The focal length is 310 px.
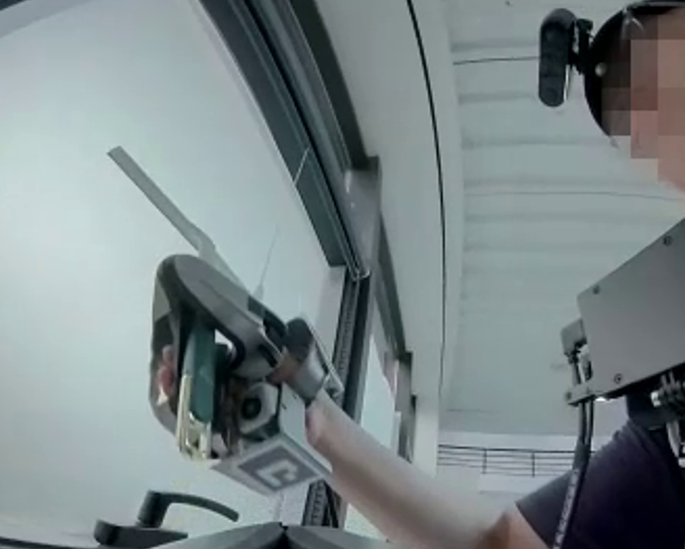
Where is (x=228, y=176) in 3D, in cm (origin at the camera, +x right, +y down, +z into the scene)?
(-17.9, -16.8, 51.1)

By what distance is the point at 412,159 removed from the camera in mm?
1489

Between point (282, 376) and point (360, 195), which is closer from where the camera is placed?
point (282, 376)

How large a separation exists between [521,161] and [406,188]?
0.671 m

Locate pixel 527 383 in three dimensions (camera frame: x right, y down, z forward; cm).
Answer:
(206.9, 105.8, 318.1)

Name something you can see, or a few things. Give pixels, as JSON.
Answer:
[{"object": "black window handle", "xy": [159, 518]}]

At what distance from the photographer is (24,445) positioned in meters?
0.142

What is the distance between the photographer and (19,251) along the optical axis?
7.22 inches

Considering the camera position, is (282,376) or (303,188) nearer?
(282,376)

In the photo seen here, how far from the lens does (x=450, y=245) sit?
189.0 cm

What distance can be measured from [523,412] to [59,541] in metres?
4.685

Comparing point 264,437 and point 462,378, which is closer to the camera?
point 264,437

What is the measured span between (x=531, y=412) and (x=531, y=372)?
1159 millimetres

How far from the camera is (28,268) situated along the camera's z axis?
188 mm

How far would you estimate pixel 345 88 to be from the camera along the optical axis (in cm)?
126.8

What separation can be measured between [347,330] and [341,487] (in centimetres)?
57.0

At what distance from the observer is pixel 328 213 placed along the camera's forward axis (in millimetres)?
770

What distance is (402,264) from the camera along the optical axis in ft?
6.410
